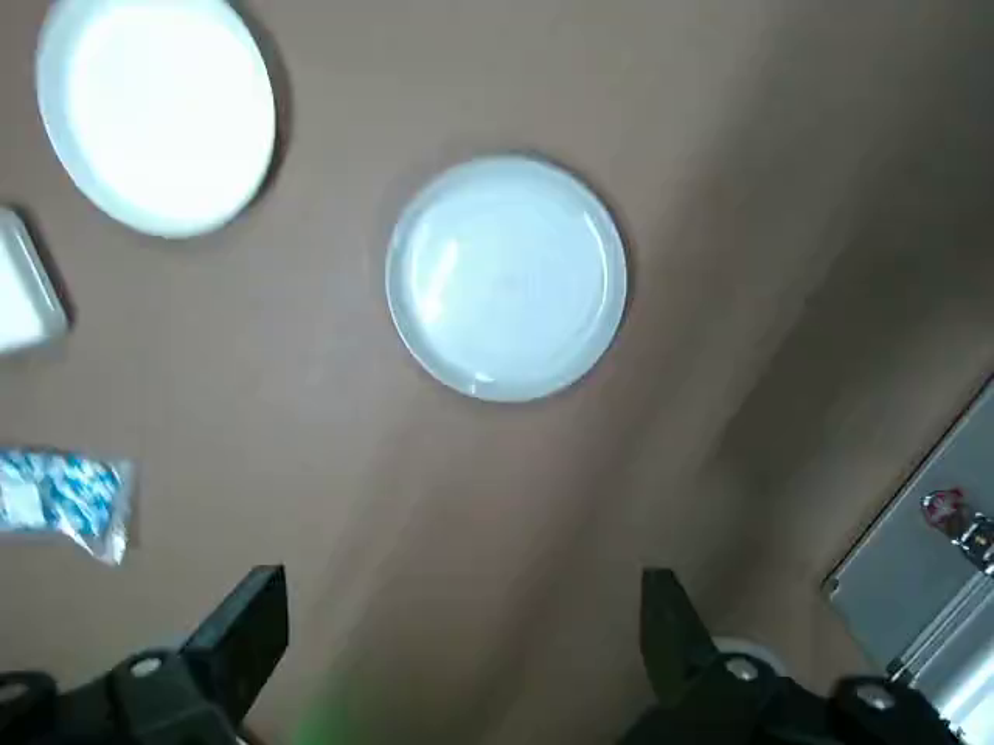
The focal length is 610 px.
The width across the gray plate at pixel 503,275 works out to 7 in.
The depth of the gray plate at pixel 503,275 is 19 in.
